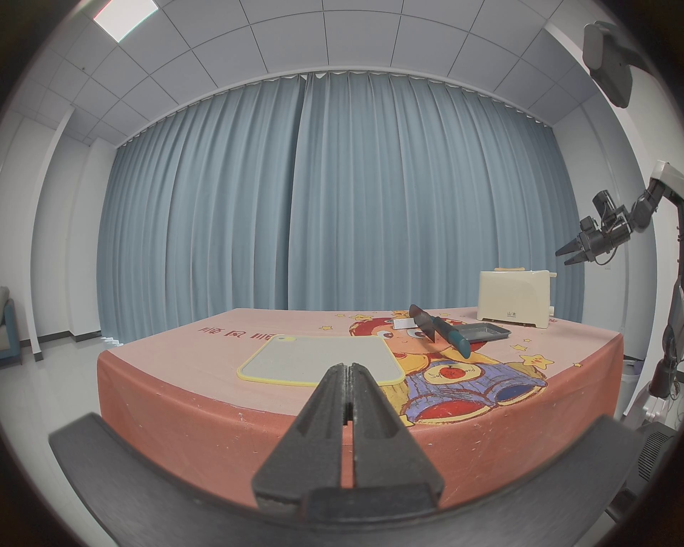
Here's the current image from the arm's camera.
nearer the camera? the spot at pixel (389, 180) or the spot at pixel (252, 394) The spot at pixel (252, 394) is nearer.
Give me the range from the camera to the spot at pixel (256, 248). Roughly 1.23 metres from the viewpoint.
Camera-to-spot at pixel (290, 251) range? Approximately 1.19 metres.
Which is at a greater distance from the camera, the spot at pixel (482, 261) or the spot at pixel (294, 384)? The farther one is the spot at pixel (482, 261).
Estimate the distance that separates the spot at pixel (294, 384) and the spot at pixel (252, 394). Straight line: 0.06 metres.
